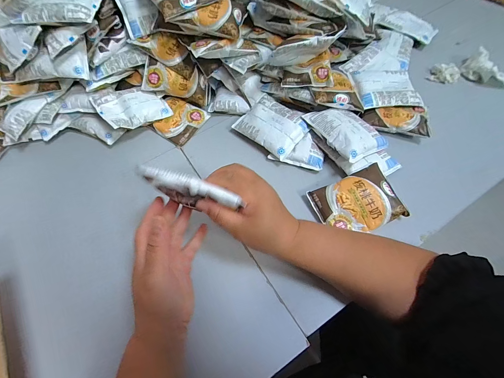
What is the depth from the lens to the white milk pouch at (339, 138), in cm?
43.9
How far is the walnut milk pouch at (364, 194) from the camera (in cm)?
39.6
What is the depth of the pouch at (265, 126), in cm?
47.7
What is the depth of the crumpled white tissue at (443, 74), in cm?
54.2
